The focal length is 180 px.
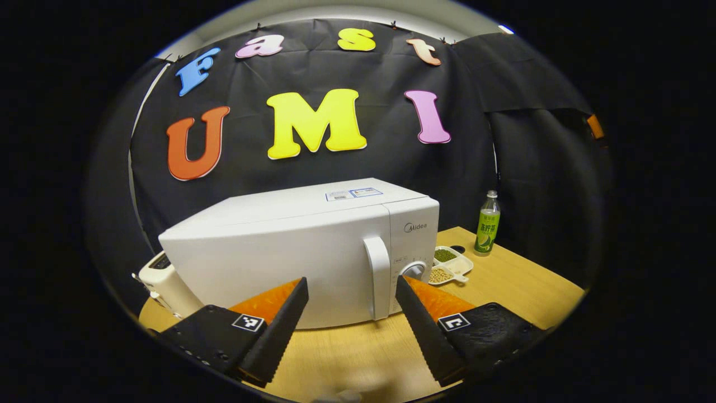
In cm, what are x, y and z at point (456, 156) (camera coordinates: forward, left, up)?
(65.9, -42.5, 23.2)

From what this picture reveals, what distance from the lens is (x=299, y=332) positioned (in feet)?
0.76

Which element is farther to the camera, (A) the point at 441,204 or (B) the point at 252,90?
(A) the point at 441,204

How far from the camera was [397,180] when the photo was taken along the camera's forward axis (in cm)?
64.5

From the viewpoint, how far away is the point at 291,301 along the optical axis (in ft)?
0.32

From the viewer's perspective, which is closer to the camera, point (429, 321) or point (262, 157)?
point (429, 321)

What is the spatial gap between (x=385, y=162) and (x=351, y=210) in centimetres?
48.4

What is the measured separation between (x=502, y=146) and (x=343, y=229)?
3.022ft

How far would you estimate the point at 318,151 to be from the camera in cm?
57.6

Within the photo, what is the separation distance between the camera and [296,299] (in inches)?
4.22

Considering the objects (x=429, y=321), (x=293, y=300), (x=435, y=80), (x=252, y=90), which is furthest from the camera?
(x=435, y=80)

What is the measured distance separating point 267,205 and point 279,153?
365 millimetres

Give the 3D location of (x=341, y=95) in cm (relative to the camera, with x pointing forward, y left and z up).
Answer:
(55.3, 6.0, 46.1)

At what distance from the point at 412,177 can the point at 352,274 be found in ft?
1.79

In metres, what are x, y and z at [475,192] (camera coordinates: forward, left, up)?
(0.693, -0.543, 0.062)

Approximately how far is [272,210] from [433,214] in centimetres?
20.6

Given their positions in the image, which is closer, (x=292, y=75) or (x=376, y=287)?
(x=376, y=287)

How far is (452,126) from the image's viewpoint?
63.8 centimetres

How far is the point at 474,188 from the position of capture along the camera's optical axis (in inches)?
27.05

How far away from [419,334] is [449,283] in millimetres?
326

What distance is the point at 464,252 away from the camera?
0.43 metres

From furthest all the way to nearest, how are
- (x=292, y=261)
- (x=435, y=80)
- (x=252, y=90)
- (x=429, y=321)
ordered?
(x=435, y=80) → (x=252, y=90) → (x=292, y=261) → (x=429, y=321)

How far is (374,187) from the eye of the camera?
306mm
